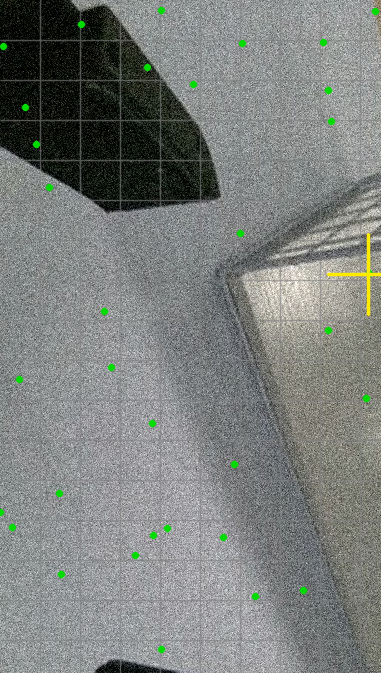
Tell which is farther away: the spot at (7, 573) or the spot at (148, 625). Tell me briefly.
The spot at (148, 625) lies farther out.

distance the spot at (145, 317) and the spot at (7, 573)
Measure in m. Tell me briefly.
About 0.115 meters apart.

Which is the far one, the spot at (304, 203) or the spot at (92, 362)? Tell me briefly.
The spot at (304, 203) is deeper.

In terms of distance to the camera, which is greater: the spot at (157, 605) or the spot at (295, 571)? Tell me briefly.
The spot at (295, 571) is farther.

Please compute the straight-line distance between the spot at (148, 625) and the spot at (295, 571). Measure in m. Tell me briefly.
Best guess: 0.114 meters.

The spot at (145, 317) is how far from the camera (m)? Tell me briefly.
I'd say 0.217 meters.

